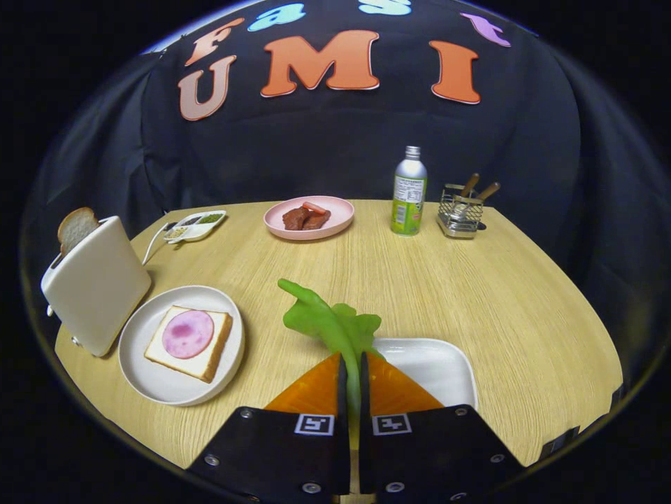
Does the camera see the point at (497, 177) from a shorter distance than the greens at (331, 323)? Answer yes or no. No
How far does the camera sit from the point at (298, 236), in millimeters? About 439 millimeters
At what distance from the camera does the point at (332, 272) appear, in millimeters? About 364 millimeters
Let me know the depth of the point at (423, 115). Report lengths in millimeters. About 522 millimeters
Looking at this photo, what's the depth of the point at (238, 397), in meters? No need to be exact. About 0.17 meters
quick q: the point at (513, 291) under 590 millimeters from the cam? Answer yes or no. Yes
